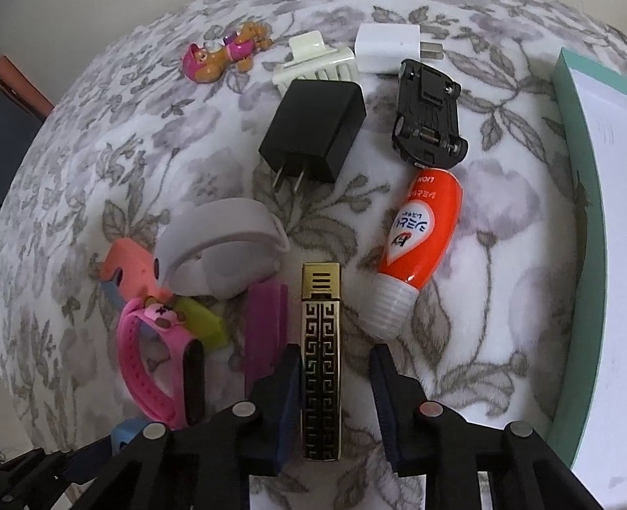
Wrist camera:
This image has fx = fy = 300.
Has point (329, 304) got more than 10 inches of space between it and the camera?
no
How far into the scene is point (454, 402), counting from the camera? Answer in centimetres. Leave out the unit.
10.5
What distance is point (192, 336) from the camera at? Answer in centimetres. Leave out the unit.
12.5
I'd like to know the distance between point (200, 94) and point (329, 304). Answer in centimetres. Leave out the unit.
21.6
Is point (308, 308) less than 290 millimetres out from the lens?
yes
